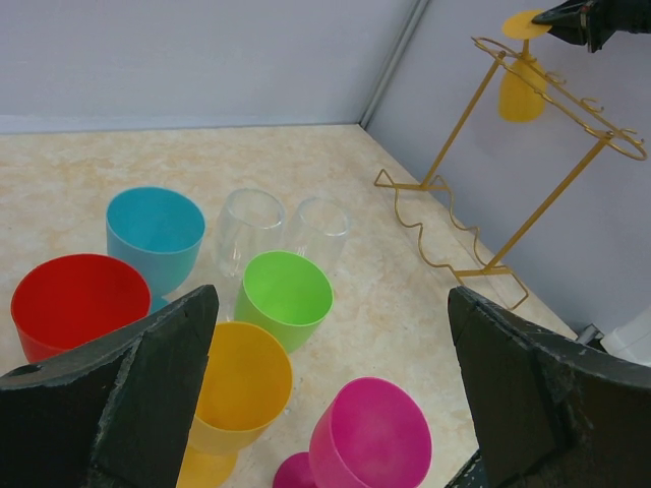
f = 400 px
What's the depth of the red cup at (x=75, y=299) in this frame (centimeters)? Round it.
31 cm or so.
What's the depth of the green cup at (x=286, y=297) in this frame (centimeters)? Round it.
41 cm or so.
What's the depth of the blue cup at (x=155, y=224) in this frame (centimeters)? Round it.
39 cm or so.
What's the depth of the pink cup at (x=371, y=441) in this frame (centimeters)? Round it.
34 cm or so.
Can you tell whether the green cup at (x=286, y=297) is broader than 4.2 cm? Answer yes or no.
yes
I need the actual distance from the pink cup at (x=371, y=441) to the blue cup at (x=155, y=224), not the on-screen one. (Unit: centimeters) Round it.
Straight line: 29 cm.
